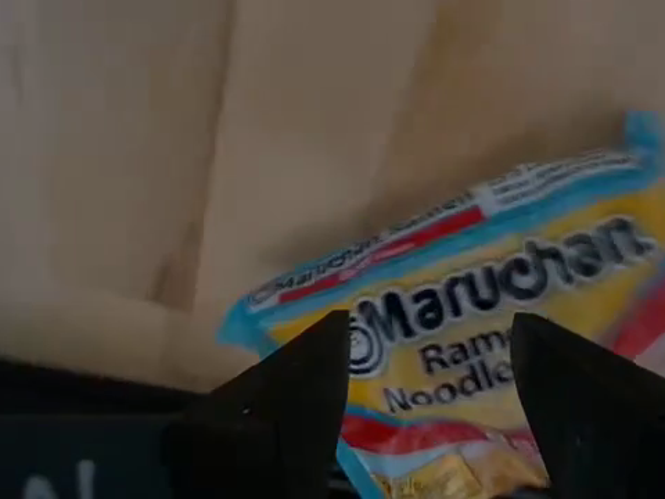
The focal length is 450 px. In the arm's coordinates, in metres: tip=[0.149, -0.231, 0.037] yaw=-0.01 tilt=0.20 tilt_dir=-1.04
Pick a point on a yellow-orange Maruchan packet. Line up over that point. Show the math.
Yellow-orange Maruchan packet: at (504, 277)
Where the gripper would land: (419, 270)
Error right in the picture ≈ 0.025 m
Error up in the picture ≈ -0.002 m
Picture right, in the arm's axes = (cos(yaw), sin(yaw)) = (cos(-0.01), sin(-0.01)) = (1.000, -0.010)
Picture up, in the arm's axes = (-sin(yaw), cos(yaw)) = (0.010, 1.000)
Move = error right × picture right + error up × picture up = 0.025 × (1.000, -0.010) + (-0.002) × (0.010, 1.000) = (0.025, -0.002) m
New position = tip + move = (0.149, -0.231) + (0.025, -0.002) = (0.174, -0.233) m
Length of the move = √(0.025² + (-0.002)²) = 0.025 m
Lined up to begin with (within 0.02 m)? 0.025 ≥ 0.02, so no
